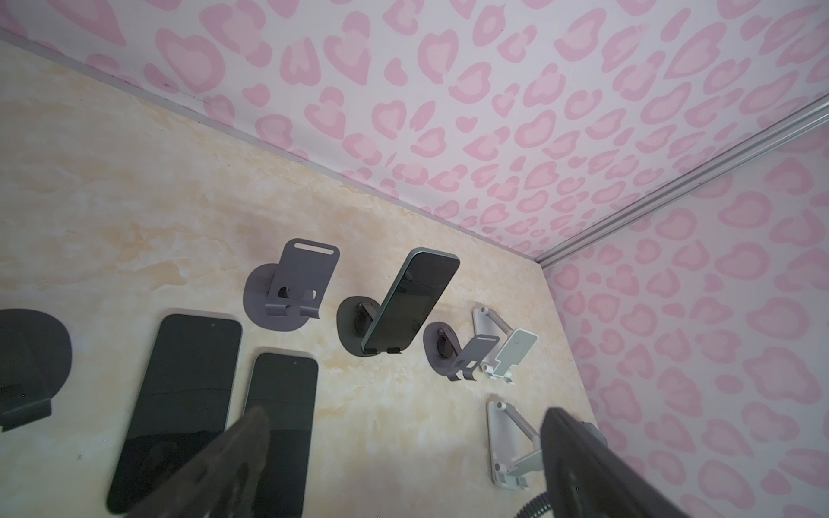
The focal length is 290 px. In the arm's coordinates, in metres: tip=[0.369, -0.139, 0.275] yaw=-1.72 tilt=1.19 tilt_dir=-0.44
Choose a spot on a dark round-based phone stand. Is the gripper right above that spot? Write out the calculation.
Dark round-based phone stand: at (352, 323)
Spot straight below the gripper: (231, 467)
Gap right in the image ≈ 0.103 m
Gap up in the image ≈ 0.159 m
Image right, in the arm's axes = (cos(yaw), sin(yaw)) = (cos(-1.72), sin(-1.72)) = (-0.149, -0.989)
Image up, in the arm's axes = (-sin(yaw), cos(yaw)) = (0.989, -0.149)
Move = gap right * image right + gap up * image up = 0.103 * (-0.149, -0.989) + 0.159 * (0.989, -0.149) = (0.142, -0.126) m
Goal = tip + move = (0.369, -0.139) + (0.142, -0.126) = (0.511, -0.265) m
Length of the move = sqrt(0.142^2 + (-0.126)^2) = 0.190 m
Lined up (within 0.02 m)? 0.190 >= 0.02, so no
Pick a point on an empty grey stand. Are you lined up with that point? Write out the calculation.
Empty grey stand: at (291, 287)
Spot straight below the gripper: (231, 467)
Gap right in the image ≈ 0.000 m
Gap up in the image ≈ 0.147 m
Image right, in the arm's axes = (cos(yaw), sin(yaw)) = (cos(-1.72), sin(-1.72)) = (-0.149, -0.989)
Image up, in the arm's axes = (-sin(yaw), cos(yaw)) = (0.989, -0.149)
Move = gap right * image right + gap up * image up = 0.000 * (-0.149, -0.989) + 0.147 * (0.989, -0.149) = (0.145, -0.022) m
Goal = tip + move = (0.369, -0.139) + (0.145, -0.022) = (0.514, -0.161) m
Length of the move = sqrt(0.145^2 + (-0.022)^2) = 0.147 m
Lined up (within 0.02 m)? 0.147 >= 0.02, so no
